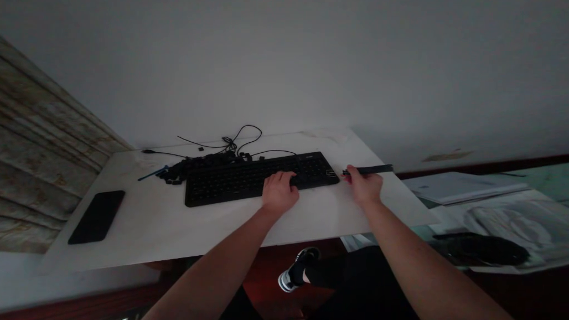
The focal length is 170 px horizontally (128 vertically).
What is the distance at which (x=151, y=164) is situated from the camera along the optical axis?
19.53 inches

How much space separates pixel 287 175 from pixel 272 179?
3.9cm

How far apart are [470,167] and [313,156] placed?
1.001 meters

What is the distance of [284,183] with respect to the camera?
1.353 ft

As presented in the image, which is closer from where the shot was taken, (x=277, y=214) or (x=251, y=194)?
(x=277, y=214)

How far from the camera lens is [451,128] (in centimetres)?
104.8

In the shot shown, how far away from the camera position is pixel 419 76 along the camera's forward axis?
92.2 centimetres

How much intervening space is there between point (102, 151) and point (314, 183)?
26.84 inches

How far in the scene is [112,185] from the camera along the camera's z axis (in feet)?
1.447

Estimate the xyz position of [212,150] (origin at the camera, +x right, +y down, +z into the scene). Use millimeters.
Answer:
(-244, -41, 556)

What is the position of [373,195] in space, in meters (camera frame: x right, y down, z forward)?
(0.191, 0.103, 0.416)

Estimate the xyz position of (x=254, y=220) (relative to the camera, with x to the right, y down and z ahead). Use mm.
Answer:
(-64, 165, 356)

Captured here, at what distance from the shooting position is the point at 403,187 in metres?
0.510

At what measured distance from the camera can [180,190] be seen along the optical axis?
44.6cm

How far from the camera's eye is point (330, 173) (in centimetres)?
51.6

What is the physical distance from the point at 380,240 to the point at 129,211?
0.584 metres

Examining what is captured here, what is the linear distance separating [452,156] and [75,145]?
159.3 cm

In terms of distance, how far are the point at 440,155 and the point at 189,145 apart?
1.243m

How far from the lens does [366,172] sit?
45.9cm
